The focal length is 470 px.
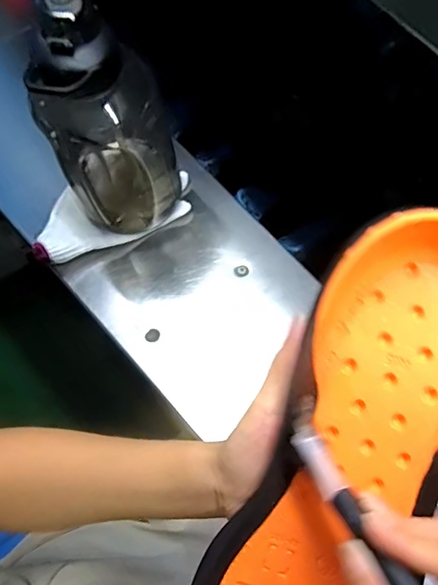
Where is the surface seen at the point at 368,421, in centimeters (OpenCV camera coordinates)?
(8.1, 6.9, 23.8)

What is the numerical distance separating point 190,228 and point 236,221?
0.199ft

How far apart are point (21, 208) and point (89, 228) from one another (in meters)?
0.102

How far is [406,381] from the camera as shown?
0.779ft

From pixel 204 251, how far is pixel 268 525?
0.442m

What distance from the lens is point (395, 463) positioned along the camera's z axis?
23.0 centimetres

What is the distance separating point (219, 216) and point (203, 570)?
49.0 centimetres

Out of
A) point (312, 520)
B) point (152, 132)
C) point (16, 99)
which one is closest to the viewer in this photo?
point (312, 520)

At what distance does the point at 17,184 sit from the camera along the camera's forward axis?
73.0 cm

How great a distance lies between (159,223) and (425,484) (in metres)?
0.494

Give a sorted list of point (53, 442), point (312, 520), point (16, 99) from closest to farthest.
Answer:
point (312, 520) → point (53, 442) → point (16, 99)

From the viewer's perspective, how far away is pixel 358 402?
0.241 meters

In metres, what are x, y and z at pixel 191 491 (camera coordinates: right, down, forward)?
(-0.016, 0.117, 0.265)

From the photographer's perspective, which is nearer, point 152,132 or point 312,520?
point 312,520

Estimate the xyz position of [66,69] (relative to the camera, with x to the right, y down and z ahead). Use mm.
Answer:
(-122, -175, 512)

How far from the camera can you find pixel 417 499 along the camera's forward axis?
0.724ft

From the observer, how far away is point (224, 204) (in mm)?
683

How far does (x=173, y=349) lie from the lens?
1.994ft

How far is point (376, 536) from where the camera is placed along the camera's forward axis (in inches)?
6.75

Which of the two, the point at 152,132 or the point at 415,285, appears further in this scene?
the point at 152,132

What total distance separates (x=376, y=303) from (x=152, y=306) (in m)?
0.408

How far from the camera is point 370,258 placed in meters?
0.237
